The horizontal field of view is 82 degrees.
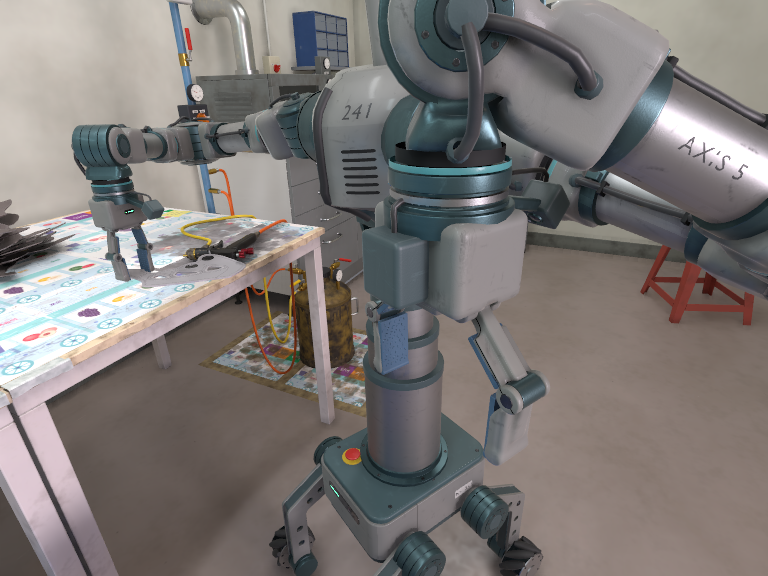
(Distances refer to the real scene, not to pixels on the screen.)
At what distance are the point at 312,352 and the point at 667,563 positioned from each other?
1390 mm

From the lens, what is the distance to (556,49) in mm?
169

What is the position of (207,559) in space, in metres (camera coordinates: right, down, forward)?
(-0.473, 0.728, 1.186)

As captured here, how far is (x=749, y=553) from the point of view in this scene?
1.172 m

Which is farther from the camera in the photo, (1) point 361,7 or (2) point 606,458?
(1) point 361,7

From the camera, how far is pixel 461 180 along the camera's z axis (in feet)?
0.661

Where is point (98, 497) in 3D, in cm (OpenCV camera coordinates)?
(-88.7, 65.1, 137.3)

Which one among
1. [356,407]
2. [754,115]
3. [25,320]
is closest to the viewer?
[754,115]

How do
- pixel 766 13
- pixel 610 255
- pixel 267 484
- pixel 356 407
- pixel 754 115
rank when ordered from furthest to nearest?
pixel 610 255
pixel 766 13
pixel 356 407
pixel 267 484
pixel 754 115

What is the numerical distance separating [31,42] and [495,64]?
2.024 metres

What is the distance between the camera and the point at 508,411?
0.223 meters

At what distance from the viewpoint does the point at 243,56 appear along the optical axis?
6.890ft

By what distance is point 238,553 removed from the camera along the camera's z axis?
3.935 ft

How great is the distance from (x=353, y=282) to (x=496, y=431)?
8.564 ft

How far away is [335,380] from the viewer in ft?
6.213

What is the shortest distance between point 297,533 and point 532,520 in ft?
2.209

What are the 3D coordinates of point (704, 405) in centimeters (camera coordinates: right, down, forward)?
(123.6, 45.3, 170.4)

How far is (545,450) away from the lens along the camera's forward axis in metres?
1.512

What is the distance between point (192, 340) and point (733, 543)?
2.205 m

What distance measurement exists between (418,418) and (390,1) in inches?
30.70

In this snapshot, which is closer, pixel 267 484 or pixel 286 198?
pixel 267 484

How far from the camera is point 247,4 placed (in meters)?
2.396

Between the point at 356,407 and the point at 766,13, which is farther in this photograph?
the point at 766,13
